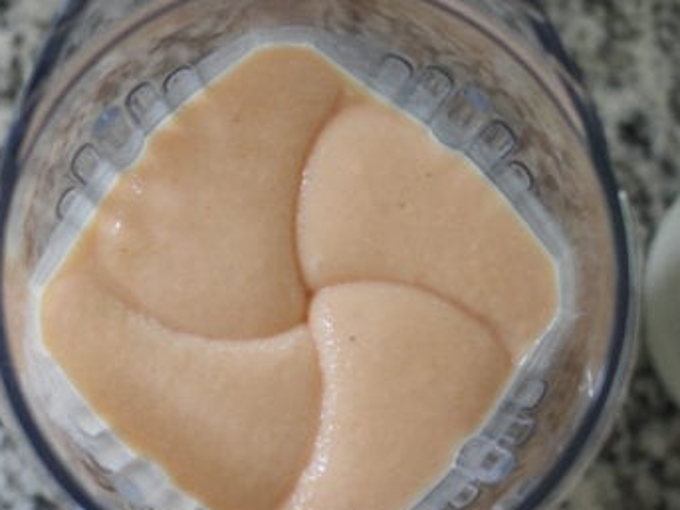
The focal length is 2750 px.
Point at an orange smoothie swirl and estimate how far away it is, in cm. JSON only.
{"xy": [298, 304], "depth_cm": 62.4}
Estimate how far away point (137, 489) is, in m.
0.640
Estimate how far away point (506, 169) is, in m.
0.669
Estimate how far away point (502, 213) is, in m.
0.640
